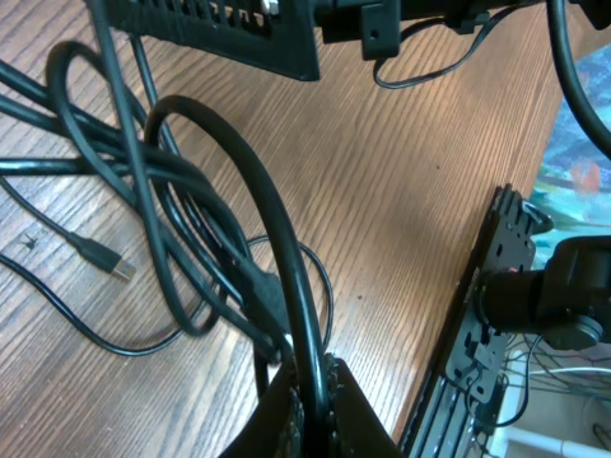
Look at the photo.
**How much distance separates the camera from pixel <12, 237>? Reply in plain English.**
It's 27.4 centimetres away.

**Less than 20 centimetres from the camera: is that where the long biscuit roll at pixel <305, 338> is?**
There isn't a long biscuit roll in this view.

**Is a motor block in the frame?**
Yes

